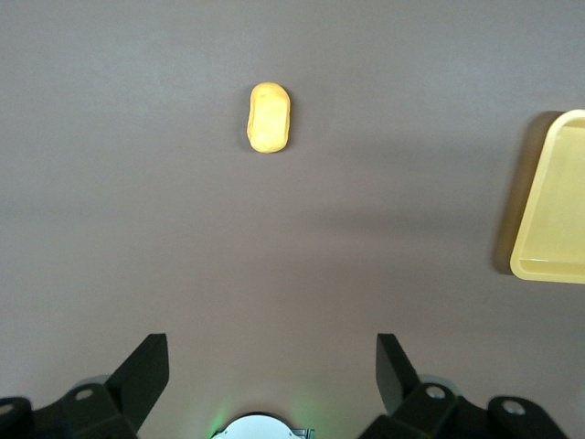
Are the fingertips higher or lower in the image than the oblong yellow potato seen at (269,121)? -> Lower
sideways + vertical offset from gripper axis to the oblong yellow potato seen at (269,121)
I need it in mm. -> Left: 25 millimeters; up: 169 millimeters
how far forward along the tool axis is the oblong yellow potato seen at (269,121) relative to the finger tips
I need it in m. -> About 0.316 meters
